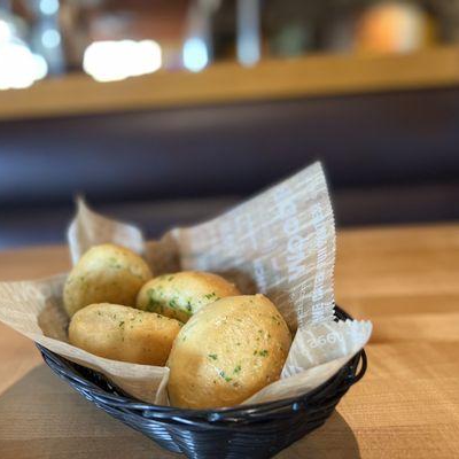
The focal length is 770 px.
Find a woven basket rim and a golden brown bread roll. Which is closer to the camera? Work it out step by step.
Woven basket rim: pixel (210, 413), depth ≈ 41.4 cm
Golden brown bread roll: pixel (227, 352), depth ≈ 45.8 cm
Compare the depths: 41.4 < 45.8
Closer to the camera: woven basket rim
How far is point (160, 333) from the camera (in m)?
0.503
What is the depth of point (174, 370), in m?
0.465
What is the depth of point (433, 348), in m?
0.611
